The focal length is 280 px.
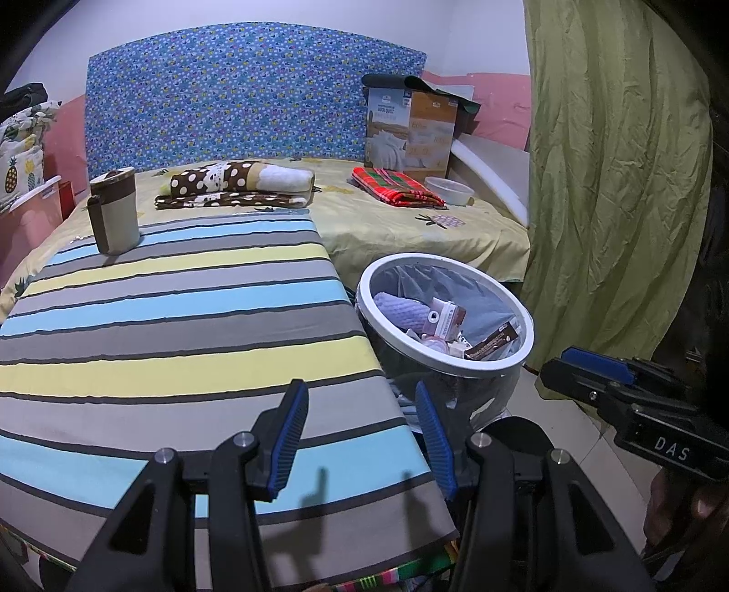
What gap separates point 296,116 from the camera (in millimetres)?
1187

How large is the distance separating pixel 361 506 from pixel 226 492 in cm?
13.1

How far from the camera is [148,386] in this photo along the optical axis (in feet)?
0.607

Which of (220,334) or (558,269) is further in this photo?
(558,269)

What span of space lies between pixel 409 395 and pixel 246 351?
0.606 feet

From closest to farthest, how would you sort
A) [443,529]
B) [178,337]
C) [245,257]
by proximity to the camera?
[443,529] → [178,337] → [245,257]

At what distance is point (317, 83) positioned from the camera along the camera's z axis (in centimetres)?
109.7

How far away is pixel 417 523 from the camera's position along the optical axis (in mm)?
145

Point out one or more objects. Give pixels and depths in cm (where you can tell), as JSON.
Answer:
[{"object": "bed", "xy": [410, 223], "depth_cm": 78.7}, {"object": "lidded mug", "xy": [114, 210]}]

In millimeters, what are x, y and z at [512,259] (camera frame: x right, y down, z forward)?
(532, -192, 871)

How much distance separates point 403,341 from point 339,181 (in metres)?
1.044

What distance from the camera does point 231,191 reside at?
2.396ft

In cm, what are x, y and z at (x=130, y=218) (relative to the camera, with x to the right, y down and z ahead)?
(-38.1, -15.7, 32.6)

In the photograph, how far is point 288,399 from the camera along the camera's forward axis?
0.327 ft

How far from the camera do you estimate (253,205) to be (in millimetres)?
740

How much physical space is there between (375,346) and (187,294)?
0.751 feet

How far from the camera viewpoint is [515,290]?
3.153ft

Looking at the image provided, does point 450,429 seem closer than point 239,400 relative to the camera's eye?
Yes
